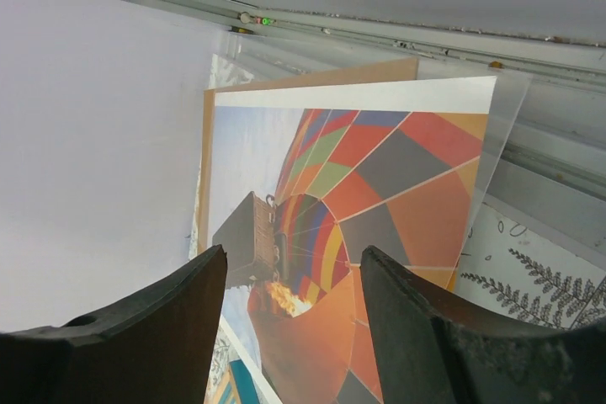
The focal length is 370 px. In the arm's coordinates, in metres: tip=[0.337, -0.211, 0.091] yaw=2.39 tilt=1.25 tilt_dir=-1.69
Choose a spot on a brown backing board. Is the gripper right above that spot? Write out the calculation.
Brown backing board: pixel (398, 71)
Where the gripper would land: (427, 240)
Offset right in the picture ≈ -0.017 m
Offset up in the picture ≈ 0.093 m
Picture right, in the arm's axes = (cos(yaw), sin(yaw)) = (cos(2.39), sin(2.39)) = (-0.731, 0.683)
Picture up, in the arm's axes = (-sin(yaw), cos(yaw)) = (-0.683, -0.731)
Move = offset right · picture right + offset up · picture up = -0.017 · (-0.731, 0.683) + 0.093 · (-0.683, -0.731) = (-0.051, -0.080) m
Goal = tip + move = (0.337, -0.211) + (-0.051, -0.080) = (0.286, -0.291) m
Distance to move = √((-0.051)² + (-0.080)²) = 0.095 m
Lined up (within 0.02 m)? 0.095 ≥ 0.02, so no
